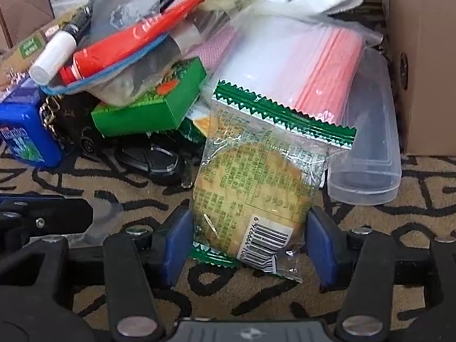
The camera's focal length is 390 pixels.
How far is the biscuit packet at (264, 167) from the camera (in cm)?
14.5
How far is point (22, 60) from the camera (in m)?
0.317
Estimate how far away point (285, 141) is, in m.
0.138
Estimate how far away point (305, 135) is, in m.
0.135
